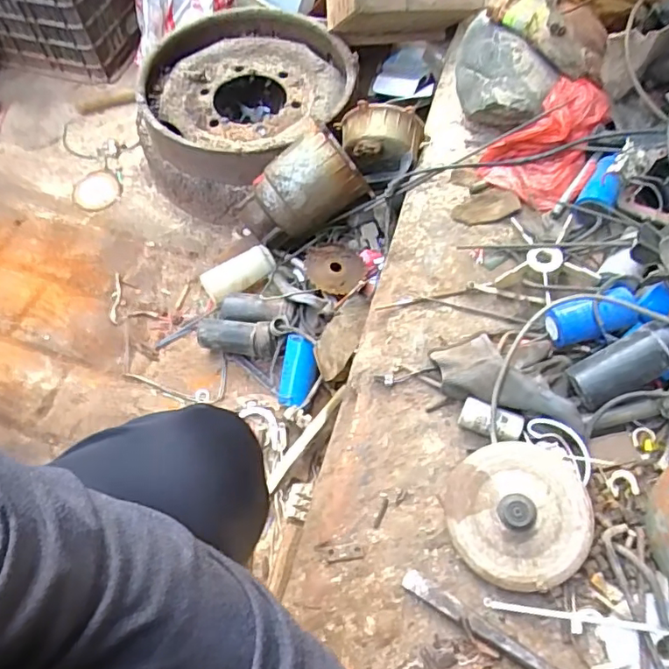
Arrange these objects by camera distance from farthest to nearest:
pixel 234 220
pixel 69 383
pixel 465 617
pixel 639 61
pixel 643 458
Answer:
pixel 234 220
pixel 69 383
pixel 639 61
pixel 643 458
pixel 465 617

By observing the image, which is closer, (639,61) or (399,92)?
(639,61)

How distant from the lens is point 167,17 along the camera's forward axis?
4.435 ft

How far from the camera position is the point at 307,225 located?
0.910m

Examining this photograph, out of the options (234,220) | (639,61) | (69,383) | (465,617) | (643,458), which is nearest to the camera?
(465,617)

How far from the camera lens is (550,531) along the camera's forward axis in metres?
0.560

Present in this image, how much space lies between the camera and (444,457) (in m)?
0.640

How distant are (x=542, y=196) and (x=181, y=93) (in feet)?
2.357

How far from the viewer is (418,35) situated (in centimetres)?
113.7

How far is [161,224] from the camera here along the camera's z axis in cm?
106.8

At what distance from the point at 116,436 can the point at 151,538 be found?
10.1cm

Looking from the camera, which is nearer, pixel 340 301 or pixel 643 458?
pixel 643 458

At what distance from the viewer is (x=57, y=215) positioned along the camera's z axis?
1096 mm

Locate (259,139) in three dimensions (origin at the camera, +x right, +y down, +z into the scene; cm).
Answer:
(-13.7, -35.5, 100.4)

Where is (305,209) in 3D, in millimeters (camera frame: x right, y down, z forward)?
(-47, -200, 882)

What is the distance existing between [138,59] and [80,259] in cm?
55.4

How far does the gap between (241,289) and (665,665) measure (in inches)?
28.99

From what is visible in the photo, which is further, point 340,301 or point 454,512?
point 340,301

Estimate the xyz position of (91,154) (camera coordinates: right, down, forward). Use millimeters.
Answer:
(-521, -386, 1179)

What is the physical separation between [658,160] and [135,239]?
2.890 feet

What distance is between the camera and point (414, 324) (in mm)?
734

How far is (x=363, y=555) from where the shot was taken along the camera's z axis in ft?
1.988

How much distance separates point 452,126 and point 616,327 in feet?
1.511
